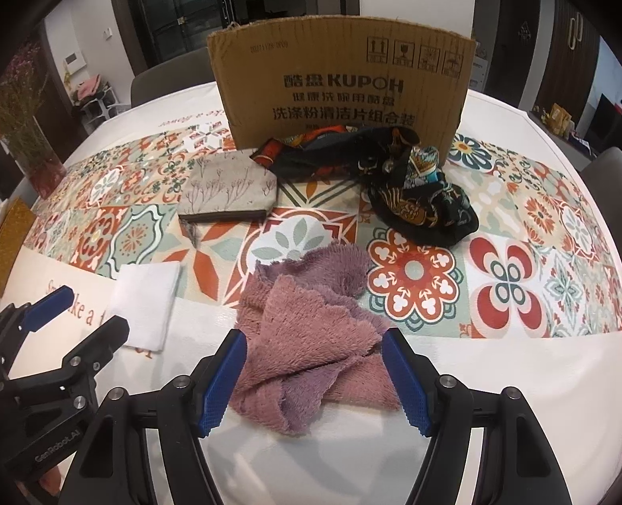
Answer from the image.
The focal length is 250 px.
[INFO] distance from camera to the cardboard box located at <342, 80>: 17 centimetres.
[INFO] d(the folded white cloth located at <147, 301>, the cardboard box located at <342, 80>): 25 centimetres.
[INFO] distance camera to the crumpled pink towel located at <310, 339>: 12 centimetres.
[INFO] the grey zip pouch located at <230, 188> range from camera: 21 centimetres.
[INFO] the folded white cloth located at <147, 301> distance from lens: 17 centimetres.
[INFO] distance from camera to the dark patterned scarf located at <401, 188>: 15 centimetres.
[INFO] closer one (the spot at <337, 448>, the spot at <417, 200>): The spot at <337, 448>.
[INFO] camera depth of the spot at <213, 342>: 15 centimetres.
